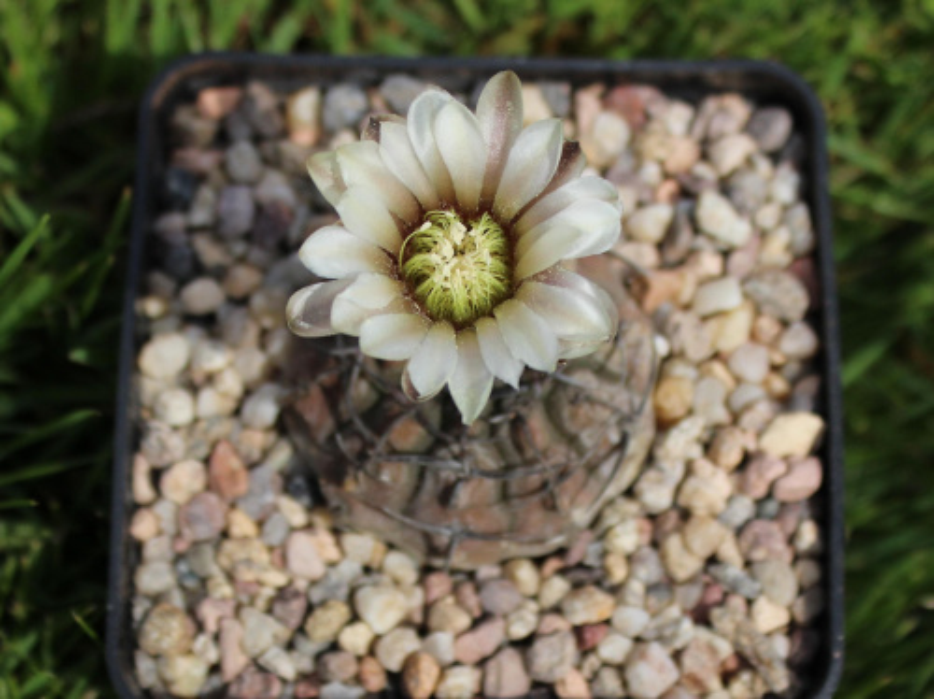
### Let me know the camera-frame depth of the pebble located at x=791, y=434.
about 9.1 in

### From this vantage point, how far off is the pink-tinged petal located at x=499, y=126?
about 7.2 in

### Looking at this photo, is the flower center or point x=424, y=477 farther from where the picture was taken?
point x=424, y=477

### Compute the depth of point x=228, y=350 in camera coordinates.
about 9.2 in

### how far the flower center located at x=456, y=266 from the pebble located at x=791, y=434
about 2.7 in

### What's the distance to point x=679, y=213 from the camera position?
about 9.6 in

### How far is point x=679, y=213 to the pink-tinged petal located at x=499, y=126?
about 2.6 in

